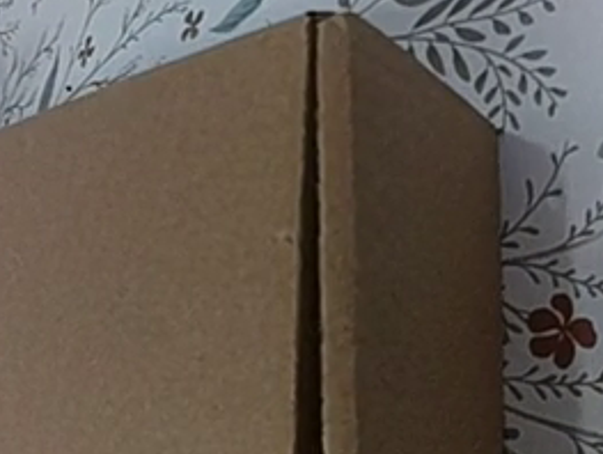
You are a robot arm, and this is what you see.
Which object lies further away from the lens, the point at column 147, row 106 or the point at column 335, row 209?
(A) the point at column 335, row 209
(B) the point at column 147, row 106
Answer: (B)
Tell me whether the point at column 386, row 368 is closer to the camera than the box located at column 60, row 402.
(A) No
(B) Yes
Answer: (B)
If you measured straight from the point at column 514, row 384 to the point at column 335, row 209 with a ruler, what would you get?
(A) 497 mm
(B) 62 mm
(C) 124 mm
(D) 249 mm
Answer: (B)
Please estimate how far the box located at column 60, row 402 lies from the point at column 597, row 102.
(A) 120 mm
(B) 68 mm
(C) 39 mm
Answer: (A)
